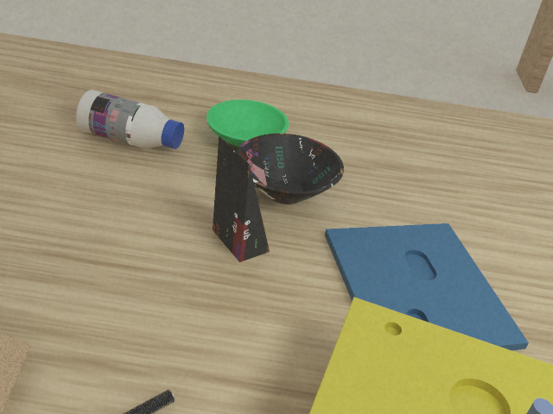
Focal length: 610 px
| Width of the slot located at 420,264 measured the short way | 22 millimeters |
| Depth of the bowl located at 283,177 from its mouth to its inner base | 37 millimeters |
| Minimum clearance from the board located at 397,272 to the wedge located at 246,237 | 59 millimeters |
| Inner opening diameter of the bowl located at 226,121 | 87 millimeters |
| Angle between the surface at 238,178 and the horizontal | 90 deg |
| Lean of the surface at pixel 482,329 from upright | 90 deg |
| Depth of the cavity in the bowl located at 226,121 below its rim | 25 millimeters |
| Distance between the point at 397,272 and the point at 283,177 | 172 millimeters |
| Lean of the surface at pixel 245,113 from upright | 46 deg |
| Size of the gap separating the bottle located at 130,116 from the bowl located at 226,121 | 28 millimeters |
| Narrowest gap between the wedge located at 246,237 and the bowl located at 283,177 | 24 millimeters |
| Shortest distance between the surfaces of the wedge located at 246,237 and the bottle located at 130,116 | 123 millimeters |
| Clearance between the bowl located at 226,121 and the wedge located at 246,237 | 109 millimeters |
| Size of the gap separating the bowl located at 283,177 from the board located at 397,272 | 35 millimeters |
